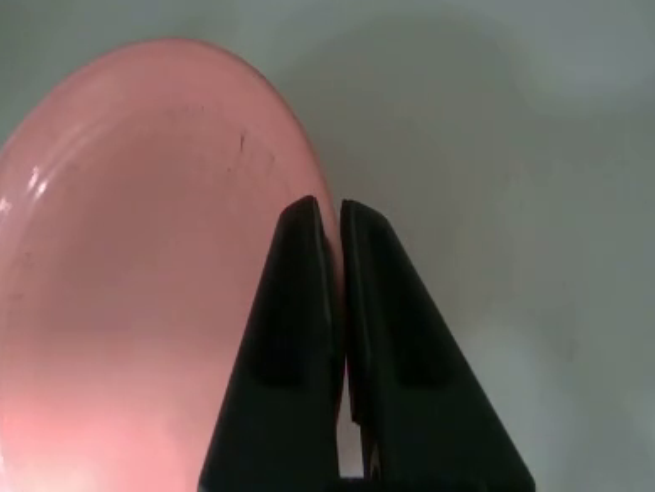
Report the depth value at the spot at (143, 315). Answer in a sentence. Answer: The camera is 16.1 cm from the spot at (143, 315).
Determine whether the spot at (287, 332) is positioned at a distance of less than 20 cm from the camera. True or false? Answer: true
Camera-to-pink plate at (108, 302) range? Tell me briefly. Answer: Around 16.8 cm.
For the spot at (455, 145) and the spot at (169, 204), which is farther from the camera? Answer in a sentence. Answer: My answer is the spot at (455, 145).
